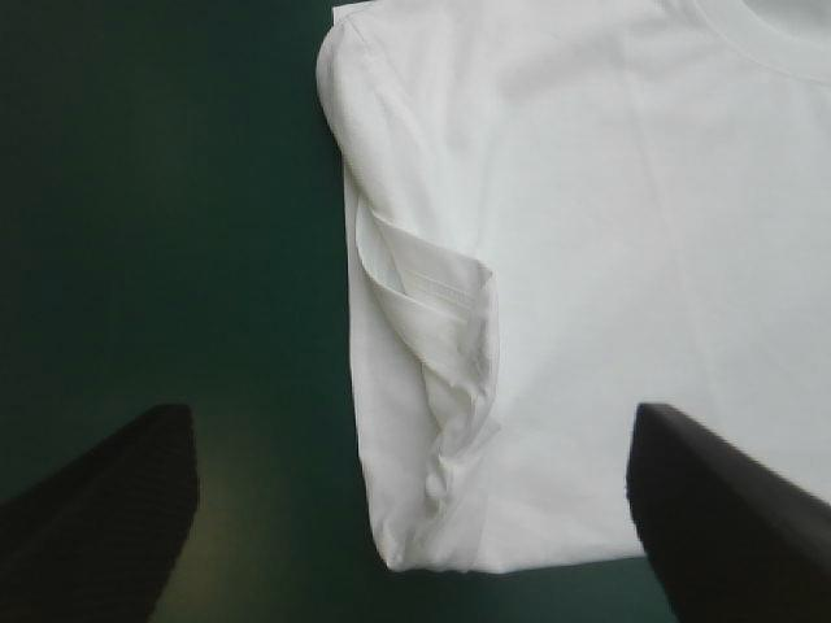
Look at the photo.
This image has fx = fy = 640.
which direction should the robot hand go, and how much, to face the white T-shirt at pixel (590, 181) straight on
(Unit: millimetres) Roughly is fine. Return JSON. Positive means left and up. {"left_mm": -88, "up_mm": 5}
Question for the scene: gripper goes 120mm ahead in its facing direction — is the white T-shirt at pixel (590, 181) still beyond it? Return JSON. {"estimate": true}
